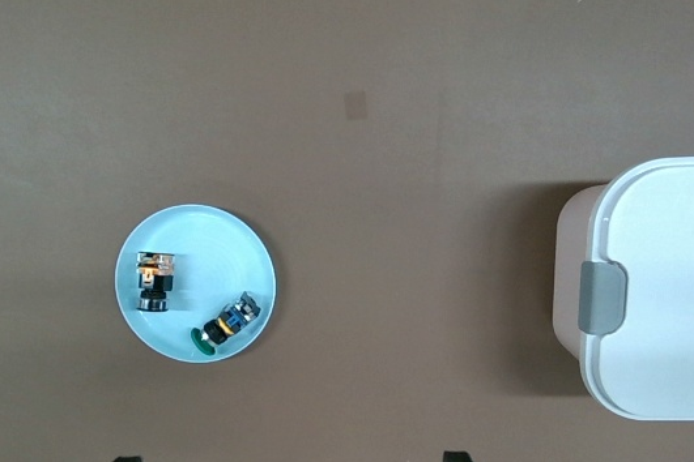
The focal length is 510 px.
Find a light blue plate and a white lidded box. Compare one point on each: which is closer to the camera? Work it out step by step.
Light blue plate: at (195, 247), depth ≈ 59.3 cm
White lidded box: at (671, 289), depth ≈ 43.6 cm
Comparison: 43.6 < 59.3
Answer: white lidded box
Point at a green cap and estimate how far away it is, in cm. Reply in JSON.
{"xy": [203, 343], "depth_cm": 58.5}
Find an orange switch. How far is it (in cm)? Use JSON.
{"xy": [156, 281], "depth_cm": 56.5}
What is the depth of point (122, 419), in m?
0.630
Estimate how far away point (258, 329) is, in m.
0.589
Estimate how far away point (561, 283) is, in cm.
54.6
